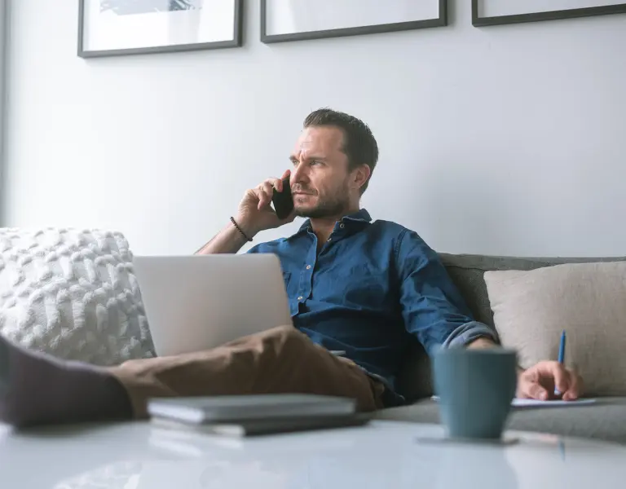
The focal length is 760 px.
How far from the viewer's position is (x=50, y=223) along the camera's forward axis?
2691 millimetres

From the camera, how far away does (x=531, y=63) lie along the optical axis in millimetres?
2215

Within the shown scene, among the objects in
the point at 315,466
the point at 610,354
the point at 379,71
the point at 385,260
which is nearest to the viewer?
the point at 315,466

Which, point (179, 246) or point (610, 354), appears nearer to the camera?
point (610, 354)

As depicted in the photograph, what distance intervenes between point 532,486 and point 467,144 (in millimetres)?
1715

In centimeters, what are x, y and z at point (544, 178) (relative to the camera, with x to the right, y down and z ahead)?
(67, -19, 218)

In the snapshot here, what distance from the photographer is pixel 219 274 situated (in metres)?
1.30

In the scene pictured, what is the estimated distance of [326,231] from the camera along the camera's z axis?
7.12 ft

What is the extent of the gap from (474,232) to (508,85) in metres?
0.44

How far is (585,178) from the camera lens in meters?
2.14

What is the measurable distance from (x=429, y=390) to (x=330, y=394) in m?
0.70

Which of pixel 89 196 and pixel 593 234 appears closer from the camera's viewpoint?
pixel 593 234

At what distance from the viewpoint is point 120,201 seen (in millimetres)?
2627

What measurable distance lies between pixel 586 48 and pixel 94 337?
1.56m

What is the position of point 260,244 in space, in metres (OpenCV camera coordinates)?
(-0.15, 0.00, 2.19)

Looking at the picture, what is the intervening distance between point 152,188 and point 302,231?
2.34 ft

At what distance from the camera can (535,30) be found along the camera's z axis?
7.27 feet

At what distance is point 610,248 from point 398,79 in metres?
0.80

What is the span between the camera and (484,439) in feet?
2.72

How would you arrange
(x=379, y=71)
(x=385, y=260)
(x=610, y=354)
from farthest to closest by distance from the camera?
(x=379, y=71), (x=385, y=260), (x=610, y=354)

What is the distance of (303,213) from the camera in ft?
7.03

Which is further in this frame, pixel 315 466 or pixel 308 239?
pixel 308 239

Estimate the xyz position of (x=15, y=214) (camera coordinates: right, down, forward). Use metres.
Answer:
(-1.08, -0.11, 2.74)
